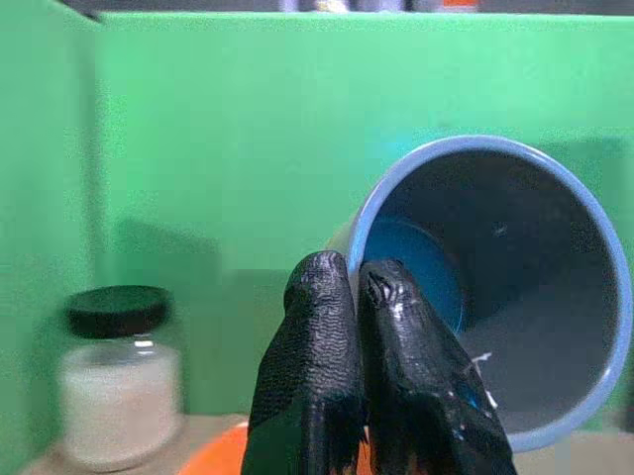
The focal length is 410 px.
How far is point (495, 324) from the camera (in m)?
0.140
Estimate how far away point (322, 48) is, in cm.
41.2
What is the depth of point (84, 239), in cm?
43.4
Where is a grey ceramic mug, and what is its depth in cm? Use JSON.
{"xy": [509, 246], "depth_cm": 13.3}
